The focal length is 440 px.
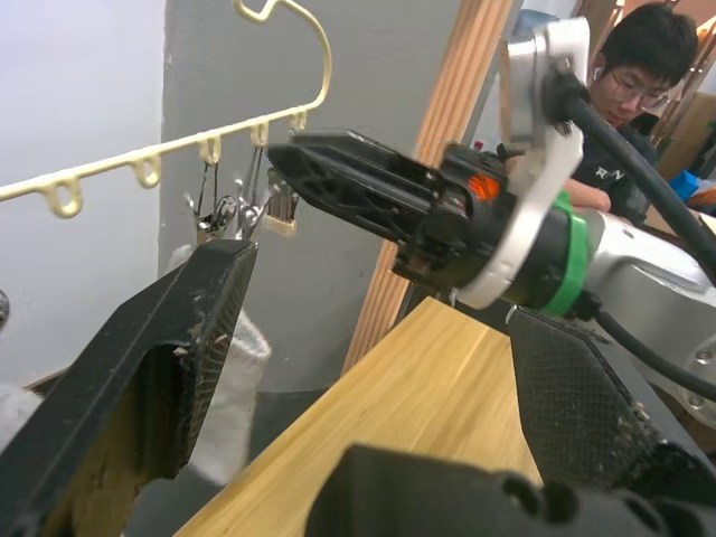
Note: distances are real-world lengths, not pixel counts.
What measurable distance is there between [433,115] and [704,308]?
350mm

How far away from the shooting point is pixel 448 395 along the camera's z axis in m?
0.47

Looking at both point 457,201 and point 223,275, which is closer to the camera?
point 223,275

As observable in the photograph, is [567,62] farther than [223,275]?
Yes

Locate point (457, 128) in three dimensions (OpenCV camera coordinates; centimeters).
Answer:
(11.3, -15.7, 48.9)

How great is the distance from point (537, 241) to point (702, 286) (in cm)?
7.2

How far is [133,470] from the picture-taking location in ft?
0.20

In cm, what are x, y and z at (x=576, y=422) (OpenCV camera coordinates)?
(3.8, 2.6, 7.5)

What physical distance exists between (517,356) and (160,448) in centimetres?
7.3

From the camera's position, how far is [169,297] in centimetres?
6.9

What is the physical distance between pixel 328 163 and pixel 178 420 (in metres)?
0.12

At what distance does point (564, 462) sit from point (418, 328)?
0.51 meters

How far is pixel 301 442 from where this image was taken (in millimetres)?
399

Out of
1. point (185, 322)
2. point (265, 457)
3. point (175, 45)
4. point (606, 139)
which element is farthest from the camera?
point (175, 45)

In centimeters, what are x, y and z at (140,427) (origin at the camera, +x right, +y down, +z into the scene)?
(-3.0, 2.2, 6.1)

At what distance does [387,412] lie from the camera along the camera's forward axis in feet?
1.44

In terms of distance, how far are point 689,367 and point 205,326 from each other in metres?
0.20

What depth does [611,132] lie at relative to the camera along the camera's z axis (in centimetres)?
13.5

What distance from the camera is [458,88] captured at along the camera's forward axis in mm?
481

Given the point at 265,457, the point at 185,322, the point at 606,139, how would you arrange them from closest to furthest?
the point at 185,322, the point at 606,139, the point at 265,457

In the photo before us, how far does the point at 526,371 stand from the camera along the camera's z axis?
93 mm

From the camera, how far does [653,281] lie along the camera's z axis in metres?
0.18
